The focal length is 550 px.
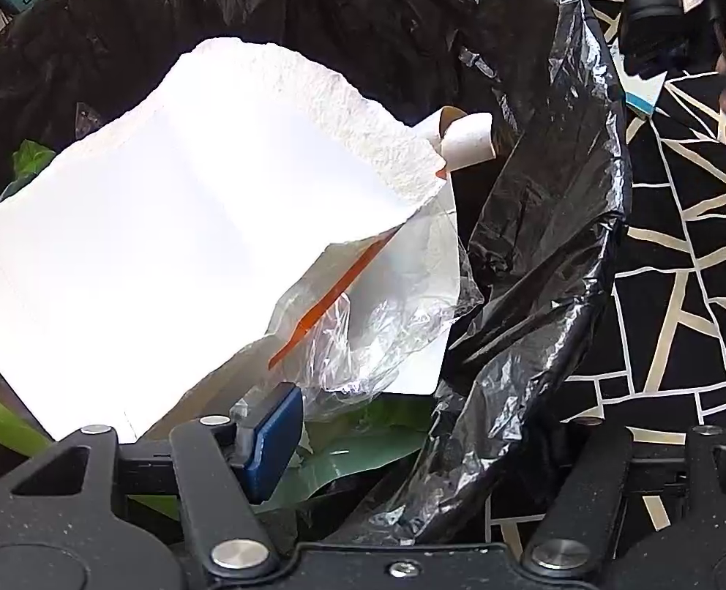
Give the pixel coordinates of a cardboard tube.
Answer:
(466, 140)

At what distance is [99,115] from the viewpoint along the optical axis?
0.26m

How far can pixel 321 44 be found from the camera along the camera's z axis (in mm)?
231

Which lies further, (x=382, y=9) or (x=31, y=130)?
(x=31, y=130)

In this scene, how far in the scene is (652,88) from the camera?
0.41 m

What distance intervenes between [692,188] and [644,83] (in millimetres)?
121

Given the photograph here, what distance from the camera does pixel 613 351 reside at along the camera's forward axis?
0.31 meters

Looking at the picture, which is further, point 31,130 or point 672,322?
point 672,322

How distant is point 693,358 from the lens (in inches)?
11.64

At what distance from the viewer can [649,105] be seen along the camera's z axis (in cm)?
40.4

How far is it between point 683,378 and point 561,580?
0.945 ft

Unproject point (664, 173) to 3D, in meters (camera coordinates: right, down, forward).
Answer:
(0.226, -0.091, 0.370)

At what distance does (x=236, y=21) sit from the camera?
0.23 meters

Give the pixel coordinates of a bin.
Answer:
(553, 211)

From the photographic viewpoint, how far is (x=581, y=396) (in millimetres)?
300

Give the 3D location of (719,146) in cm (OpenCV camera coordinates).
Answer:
(28.6, -11.8, 37.3)

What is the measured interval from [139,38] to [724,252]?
0.39 m

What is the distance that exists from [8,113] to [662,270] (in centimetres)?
39.9

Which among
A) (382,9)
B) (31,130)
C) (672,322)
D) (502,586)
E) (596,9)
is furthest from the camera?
(596,9)
